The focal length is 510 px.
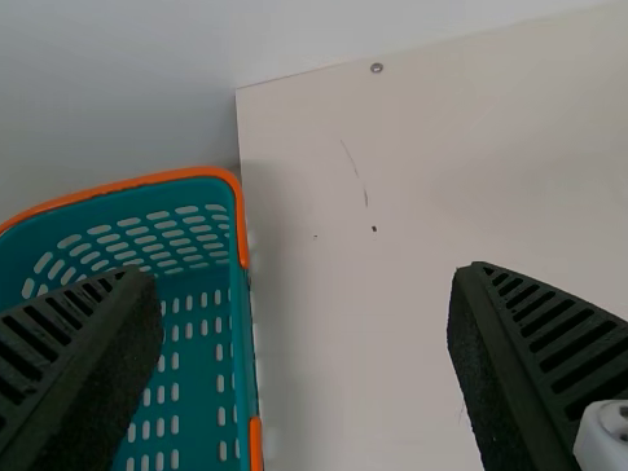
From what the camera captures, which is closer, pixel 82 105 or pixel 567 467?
pixel 567 467

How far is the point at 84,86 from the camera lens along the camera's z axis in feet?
1.82

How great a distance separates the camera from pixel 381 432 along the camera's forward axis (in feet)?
1.32

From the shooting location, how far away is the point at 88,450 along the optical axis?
85mm

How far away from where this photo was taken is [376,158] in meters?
0.51

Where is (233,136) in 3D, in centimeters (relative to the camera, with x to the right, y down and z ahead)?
(-10.2, -12.7, 65.4)

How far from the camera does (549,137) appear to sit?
0.48 metres

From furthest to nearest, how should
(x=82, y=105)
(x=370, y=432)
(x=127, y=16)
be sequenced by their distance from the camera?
(x=82, y=105), (x=127, y=16), (x=370, y=432)

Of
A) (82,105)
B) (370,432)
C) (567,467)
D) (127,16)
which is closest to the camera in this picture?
(567,467)

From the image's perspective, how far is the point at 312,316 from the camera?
0.46 metres

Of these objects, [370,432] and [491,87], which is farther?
[491,87]

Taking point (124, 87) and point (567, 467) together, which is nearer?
point (567, 467)

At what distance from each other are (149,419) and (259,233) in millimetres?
236

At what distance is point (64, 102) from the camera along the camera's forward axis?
57.3 cm

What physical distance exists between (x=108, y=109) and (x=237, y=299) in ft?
1.04

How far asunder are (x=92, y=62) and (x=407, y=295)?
39.9 cm

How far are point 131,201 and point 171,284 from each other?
15.1 cm

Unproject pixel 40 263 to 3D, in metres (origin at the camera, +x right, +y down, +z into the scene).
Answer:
(-0.264, 0.027, 0.501)

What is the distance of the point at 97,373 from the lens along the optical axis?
0.09 m

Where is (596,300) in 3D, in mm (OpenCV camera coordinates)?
(237, 55, 410)

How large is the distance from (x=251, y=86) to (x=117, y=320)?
1.723ft

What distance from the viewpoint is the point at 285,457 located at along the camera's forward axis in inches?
16.11

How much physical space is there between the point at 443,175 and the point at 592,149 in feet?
0.47
